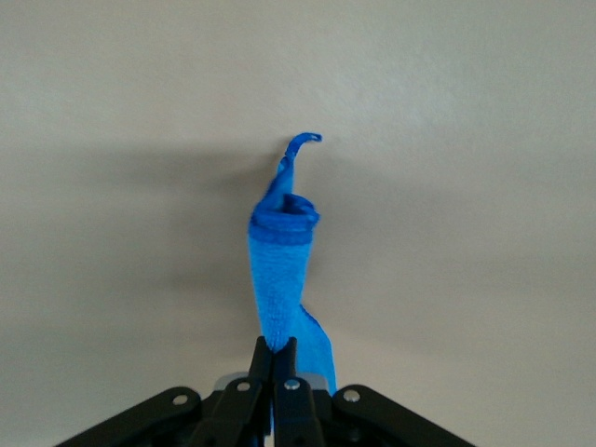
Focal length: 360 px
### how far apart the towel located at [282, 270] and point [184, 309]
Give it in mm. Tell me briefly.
About 195 millimetres.

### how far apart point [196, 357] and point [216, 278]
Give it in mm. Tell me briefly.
About 78 millimetres.

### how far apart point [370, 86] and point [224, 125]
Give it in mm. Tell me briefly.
About 112 millimetres.

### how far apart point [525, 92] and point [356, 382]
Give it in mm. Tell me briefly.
About 274 millimetres.

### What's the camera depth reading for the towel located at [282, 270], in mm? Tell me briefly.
I'd say 145 millimetres.

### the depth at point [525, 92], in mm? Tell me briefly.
Point [525, 92] sits about 265 millimetres away.

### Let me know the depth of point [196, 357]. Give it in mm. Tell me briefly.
The camera is 319 millimetres from point [196, 357].

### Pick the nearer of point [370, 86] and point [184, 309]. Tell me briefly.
It's point [370, 86].

